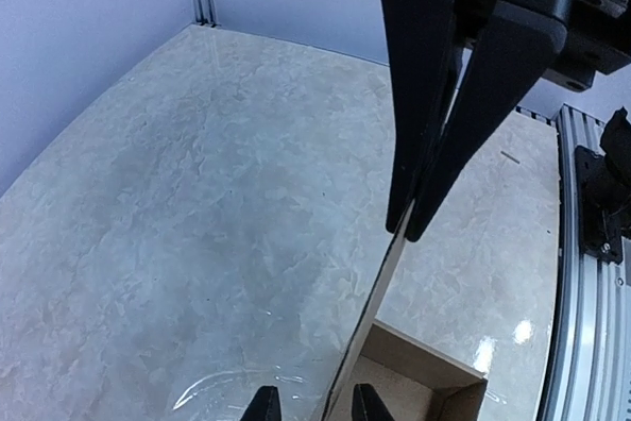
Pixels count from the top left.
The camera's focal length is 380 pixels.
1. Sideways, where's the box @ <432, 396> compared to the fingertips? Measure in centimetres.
About 10.4 centimetres right, I think.
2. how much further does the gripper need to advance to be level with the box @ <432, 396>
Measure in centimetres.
I'd say 12.3 centimetres.
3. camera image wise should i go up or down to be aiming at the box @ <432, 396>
Down, toward the box @ <432, 396>.
